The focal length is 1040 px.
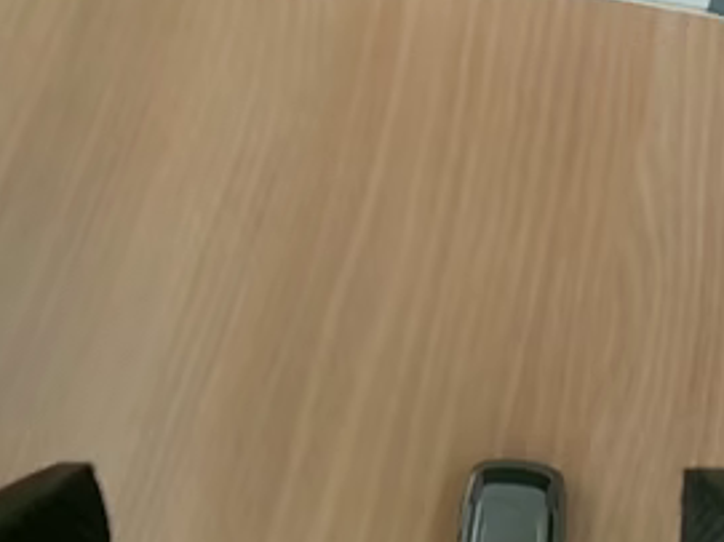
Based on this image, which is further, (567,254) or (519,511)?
(567,254)

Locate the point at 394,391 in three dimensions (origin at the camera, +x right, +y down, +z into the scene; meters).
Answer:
(0.010, 0.033, 0.289)

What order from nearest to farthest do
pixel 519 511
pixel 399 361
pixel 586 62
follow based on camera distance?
pixel 519 511
pixel 399 361
pixel 586 62

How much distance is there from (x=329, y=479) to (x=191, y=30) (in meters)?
0.149

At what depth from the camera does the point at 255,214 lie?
311 millimetres

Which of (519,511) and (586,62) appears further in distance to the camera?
(586,62)

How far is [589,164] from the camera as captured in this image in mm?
308

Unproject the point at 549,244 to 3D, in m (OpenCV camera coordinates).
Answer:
(0.055, -0.008, 0.300)

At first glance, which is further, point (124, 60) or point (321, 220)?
point (124, 60)

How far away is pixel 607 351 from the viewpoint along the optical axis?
288 mm

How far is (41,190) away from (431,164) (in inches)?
4.52

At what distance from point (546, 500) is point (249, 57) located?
0.166 m

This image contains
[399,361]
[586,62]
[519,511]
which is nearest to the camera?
[519,511]

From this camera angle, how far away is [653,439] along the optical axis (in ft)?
0.912

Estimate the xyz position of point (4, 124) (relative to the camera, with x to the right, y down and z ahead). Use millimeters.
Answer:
(-107, -45, 328)

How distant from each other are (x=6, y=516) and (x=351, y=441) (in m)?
0.187

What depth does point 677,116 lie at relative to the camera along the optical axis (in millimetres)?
312

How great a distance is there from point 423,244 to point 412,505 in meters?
0.075

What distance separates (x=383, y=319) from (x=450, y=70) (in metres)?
0.084

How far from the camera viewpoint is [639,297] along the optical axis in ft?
0.960

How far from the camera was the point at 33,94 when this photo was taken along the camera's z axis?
331 mm

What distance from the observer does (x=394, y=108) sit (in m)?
0.320

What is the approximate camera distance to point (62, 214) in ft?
1.036
